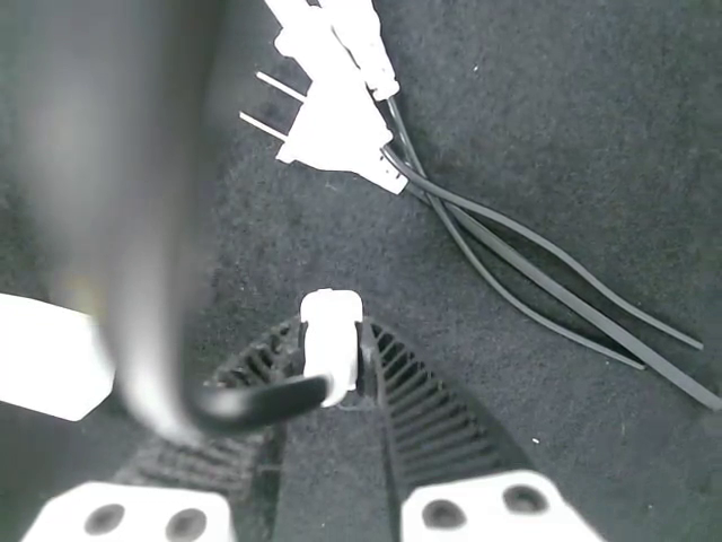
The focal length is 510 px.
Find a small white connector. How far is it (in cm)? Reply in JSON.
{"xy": [332, 313], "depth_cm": 12.7}
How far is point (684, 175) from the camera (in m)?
0.160
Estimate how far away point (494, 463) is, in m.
0.085
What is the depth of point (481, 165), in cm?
16.0
